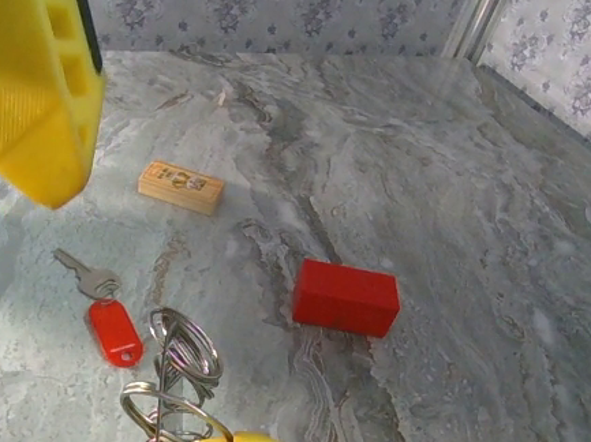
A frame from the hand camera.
40 mm wide hole, the small red key at (118,337) pass or not Yes.
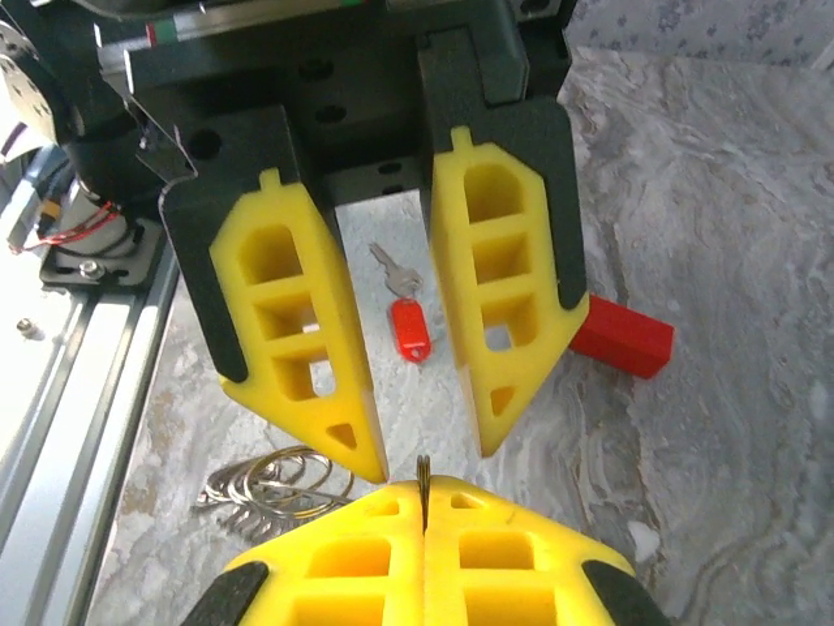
10 mm wide hole, the red key at (412,339) pass or not No.
